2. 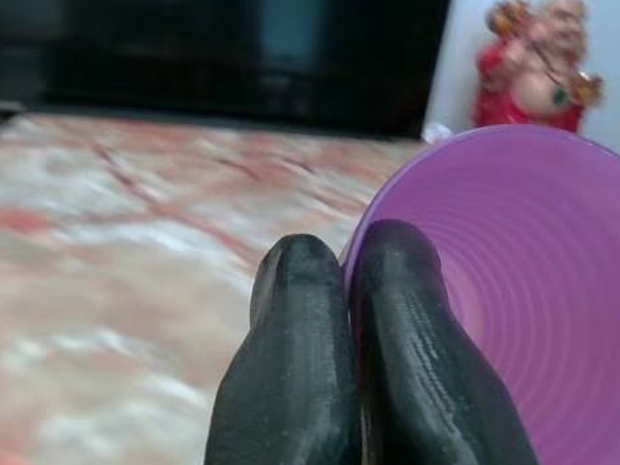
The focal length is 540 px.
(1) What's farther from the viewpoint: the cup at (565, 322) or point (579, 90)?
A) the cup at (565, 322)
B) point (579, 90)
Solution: B)
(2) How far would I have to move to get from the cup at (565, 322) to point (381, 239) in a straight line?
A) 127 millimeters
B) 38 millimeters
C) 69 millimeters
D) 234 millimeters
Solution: C)
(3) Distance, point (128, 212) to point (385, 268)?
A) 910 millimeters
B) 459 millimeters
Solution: B)
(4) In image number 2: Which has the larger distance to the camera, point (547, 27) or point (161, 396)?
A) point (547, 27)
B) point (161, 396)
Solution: A)
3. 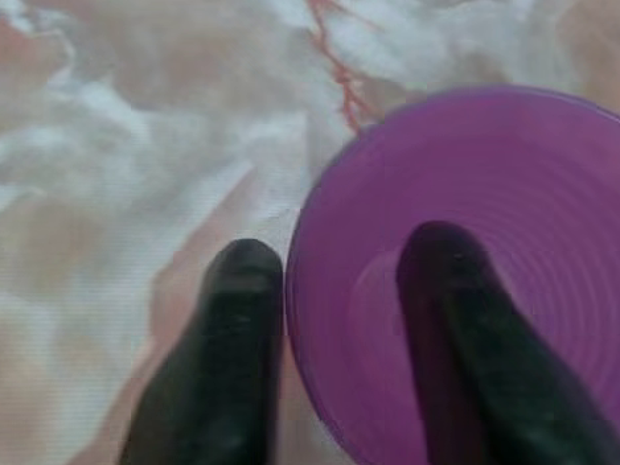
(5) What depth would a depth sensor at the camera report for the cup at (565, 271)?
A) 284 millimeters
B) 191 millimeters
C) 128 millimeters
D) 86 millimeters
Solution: C)
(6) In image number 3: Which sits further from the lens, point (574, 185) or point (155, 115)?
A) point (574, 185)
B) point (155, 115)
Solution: B)
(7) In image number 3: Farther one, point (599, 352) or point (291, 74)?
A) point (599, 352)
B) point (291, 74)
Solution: B)
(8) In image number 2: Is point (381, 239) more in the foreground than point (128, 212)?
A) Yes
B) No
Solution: A)
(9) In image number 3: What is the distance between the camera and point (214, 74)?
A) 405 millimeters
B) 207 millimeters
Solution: B)
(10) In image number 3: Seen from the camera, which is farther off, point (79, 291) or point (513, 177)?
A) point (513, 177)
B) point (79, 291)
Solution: B)
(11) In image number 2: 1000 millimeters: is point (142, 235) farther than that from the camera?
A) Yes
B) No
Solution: B)
